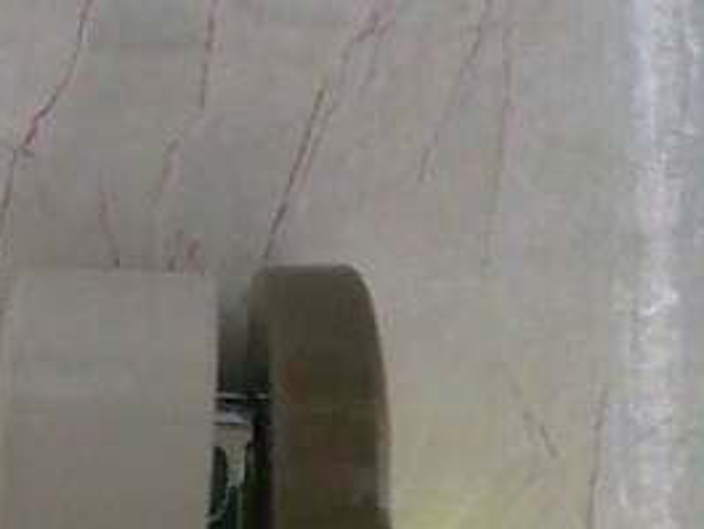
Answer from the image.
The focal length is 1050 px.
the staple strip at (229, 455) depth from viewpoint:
7.8cm
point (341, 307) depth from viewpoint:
7.7cm
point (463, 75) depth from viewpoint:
9.8cm
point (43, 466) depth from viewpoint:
6.9cm
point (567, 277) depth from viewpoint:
10.1cm
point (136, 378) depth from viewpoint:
7.1cm
